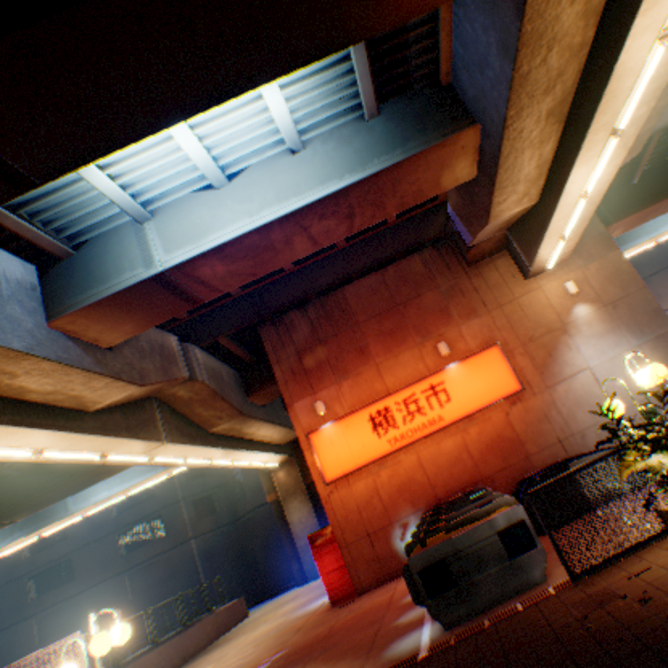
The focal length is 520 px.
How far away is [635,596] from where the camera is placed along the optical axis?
5.57 metres

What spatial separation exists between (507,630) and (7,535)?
2872cm

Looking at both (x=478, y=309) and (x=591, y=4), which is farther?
(x=478, y=309)

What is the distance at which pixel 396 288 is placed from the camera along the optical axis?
1759 cm

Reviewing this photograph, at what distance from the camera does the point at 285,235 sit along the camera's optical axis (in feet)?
36.8

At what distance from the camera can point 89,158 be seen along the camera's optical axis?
7.33 m

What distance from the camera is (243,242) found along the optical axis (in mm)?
10818

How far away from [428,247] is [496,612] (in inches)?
491

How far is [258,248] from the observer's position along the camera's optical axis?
37.0 ft

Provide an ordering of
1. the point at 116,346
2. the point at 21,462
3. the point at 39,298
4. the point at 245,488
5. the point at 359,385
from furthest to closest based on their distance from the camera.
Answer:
the point at 245,488
the point at 21,462
the point at 359,385
the point at 116,346
the point at 39,298

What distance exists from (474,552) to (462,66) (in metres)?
8.62

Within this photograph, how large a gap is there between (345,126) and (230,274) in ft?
13.7

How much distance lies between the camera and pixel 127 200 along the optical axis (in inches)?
402

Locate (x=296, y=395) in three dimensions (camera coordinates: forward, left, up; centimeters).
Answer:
(1741, 115, -191)

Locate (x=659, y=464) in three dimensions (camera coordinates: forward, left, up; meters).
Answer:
(6.01, -3.86, -1.52)

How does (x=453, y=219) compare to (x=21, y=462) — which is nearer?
(x=453, y=219)

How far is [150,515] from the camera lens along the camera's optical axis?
141 feet

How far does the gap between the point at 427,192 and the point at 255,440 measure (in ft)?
54.3

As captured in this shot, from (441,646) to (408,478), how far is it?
890 centimetres

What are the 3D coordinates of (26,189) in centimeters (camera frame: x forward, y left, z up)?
(745, 430, 208)

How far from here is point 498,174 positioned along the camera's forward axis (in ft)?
34.5

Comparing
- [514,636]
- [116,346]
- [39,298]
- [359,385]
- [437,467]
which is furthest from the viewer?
[359,385]

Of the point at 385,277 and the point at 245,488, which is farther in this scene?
the point at 245,488
